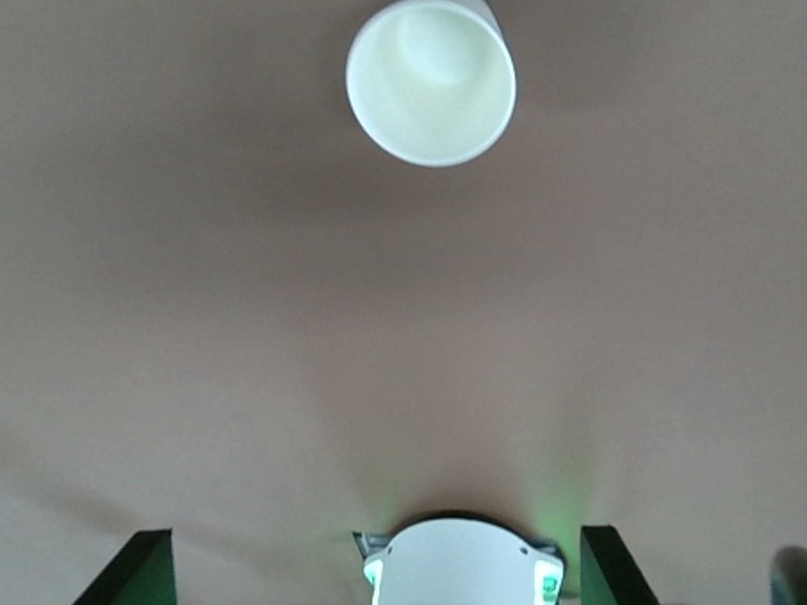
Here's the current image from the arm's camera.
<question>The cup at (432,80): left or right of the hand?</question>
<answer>right</answer>
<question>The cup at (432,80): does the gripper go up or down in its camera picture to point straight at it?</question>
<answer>up</answer>
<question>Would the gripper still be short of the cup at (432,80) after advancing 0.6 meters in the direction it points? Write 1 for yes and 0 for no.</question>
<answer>0</answer>
